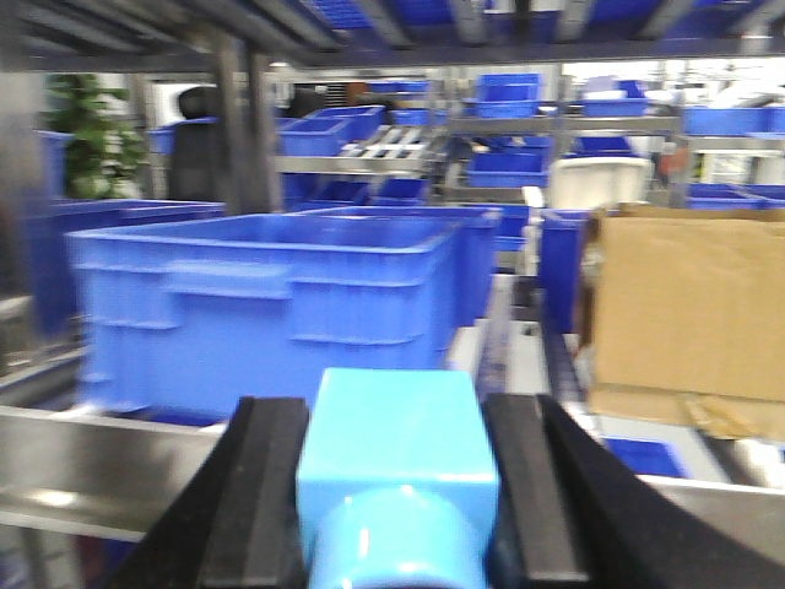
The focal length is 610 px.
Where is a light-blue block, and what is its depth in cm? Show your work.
Location: (399, 477)
Opposite edges: (297, 478), (498, 478)
Size in pixels = 498 - 297 = 201 px
Actual size ≈ 3.1 cm
Distance from the camera = focal length * actual size / size in pixels = 610 * 3.1 / 201 = 9.4 cm
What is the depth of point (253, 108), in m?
0.956
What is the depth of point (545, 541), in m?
0.083
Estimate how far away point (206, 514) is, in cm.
8.2
